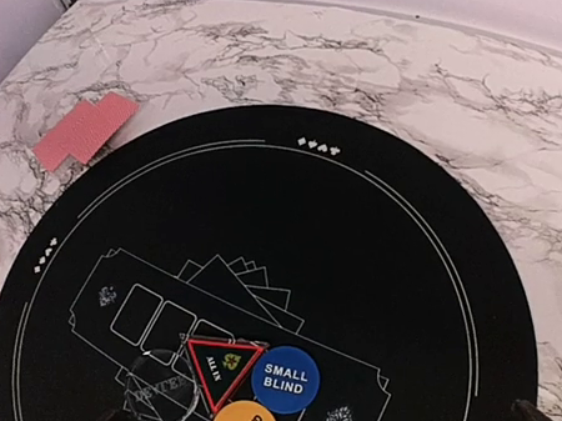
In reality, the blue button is 5 centimeters wide.
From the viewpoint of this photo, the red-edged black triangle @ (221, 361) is 30 centimeters away.
